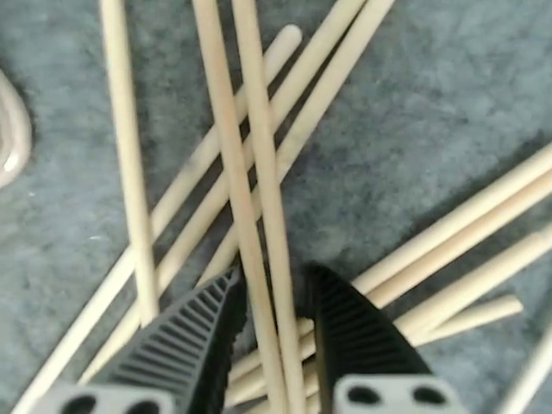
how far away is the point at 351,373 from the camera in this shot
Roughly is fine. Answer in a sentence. The point at 351,373 sits 0.08 metres from the camera.
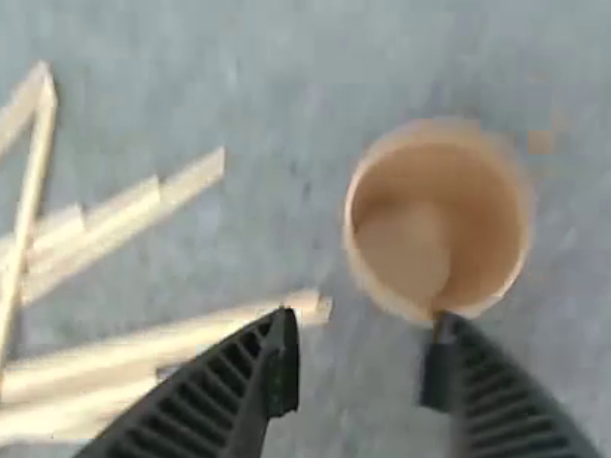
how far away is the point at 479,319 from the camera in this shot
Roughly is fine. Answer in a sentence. The point at 479,319 sits 0.34 metres from the camera.
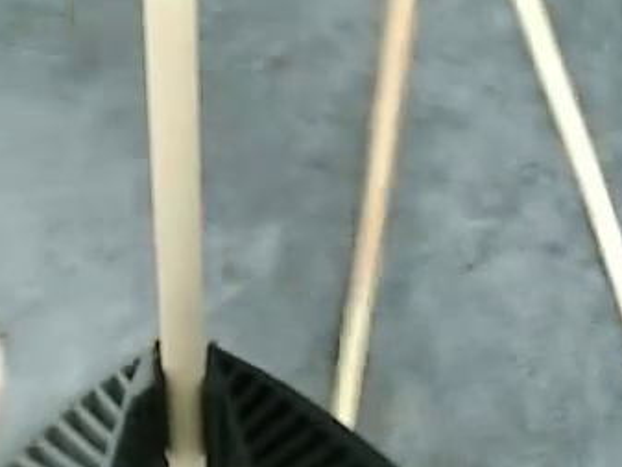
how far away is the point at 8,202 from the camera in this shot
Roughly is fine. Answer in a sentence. The point at 8,202 sits 0.20 metres from the camera.
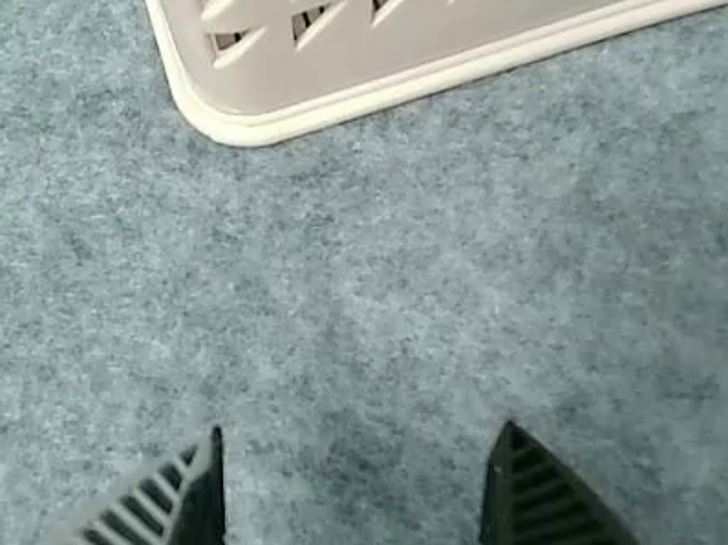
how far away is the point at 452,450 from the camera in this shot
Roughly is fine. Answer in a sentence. The point at 452,450 sits 0.16 metres from the camera.
